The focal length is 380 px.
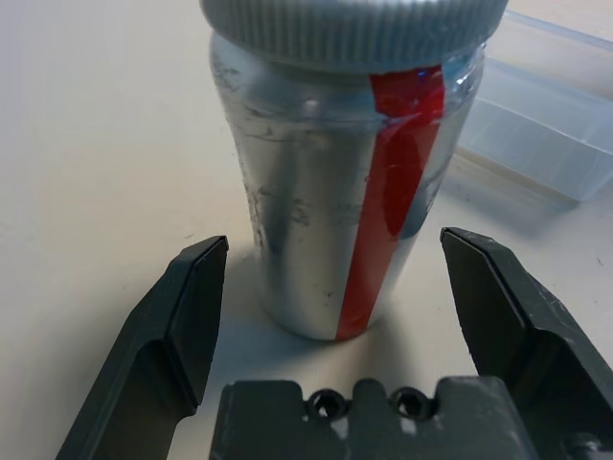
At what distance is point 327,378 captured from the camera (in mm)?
134

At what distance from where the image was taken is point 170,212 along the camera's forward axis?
0.18 meters

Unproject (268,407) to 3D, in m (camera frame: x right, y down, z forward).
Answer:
(-0.006, 0.029, 0.063)

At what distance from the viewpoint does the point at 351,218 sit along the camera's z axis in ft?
0.29

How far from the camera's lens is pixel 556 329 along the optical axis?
0.07 m

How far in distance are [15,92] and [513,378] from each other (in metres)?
0.28

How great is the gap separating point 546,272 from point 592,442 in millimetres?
124

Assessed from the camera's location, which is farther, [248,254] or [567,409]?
[248,254]

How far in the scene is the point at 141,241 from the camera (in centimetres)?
16.5

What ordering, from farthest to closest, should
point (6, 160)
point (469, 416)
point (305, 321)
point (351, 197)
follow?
point (6, 160) → point (305, 321) → point (351, 197) → point (469, 416)

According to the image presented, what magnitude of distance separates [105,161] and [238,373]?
13.1 centimetres

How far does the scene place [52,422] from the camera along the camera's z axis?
0.397 feet

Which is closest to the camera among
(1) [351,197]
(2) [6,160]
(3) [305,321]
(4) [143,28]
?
(1) [351,197]

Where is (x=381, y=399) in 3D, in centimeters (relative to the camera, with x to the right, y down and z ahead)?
(1.2, 2.8, 6.2)

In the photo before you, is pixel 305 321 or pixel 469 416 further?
pixel 305 321

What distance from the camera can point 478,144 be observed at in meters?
0.22

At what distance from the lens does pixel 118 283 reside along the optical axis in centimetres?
15.2

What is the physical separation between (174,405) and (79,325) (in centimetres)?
7.9

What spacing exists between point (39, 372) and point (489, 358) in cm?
14.3

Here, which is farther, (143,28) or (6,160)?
(143,28)

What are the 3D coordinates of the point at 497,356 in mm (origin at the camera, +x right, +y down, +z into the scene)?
(45, 29, 88)

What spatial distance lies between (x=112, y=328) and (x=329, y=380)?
8.3 centimetres

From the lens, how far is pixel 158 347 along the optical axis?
0.08 meters
